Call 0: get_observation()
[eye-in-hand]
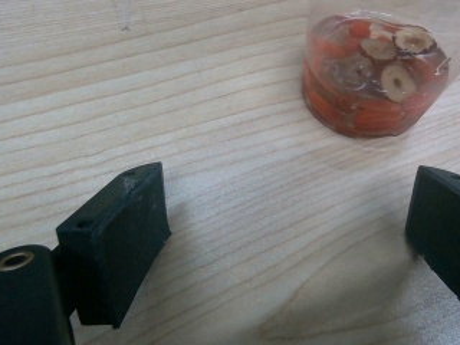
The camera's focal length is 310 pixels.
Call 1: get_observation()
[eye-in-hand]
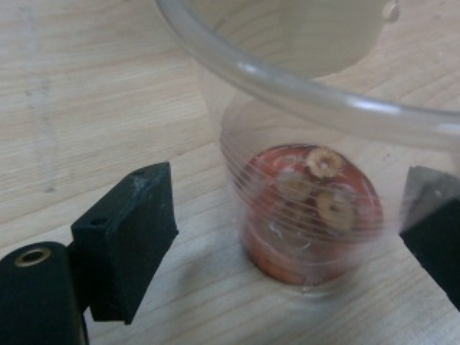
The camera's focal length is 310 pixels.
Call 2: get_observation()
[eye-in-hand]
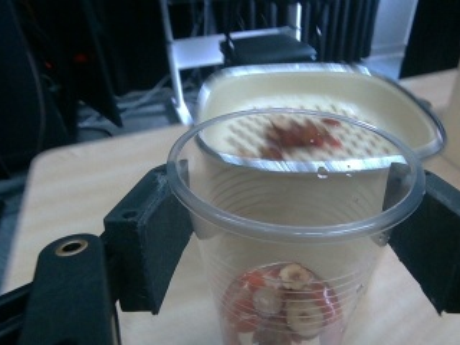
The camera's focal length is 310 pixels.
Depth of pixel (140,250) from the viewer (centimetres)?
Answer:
Pixel (140,250) sits about 7.4 cm away.
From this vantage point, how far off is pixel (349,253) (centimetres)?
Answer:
7.1 cm.
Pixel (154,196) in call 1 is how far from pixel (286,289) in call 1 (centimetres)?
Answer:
The distance is about 5.9 cm.
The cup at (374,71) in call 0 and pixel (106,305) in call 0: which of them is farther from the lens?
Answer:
The farther one is the cup at (374,71) in call 0.
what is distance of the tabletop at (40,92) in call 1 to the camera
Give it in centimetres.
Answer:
Its depth is about 17.5 cm.
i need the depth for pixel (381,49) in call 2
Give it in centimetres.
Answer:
Roughly 256.9 cm.
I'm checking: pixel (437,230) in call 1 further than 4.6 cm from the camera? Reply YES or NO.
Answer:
YES.
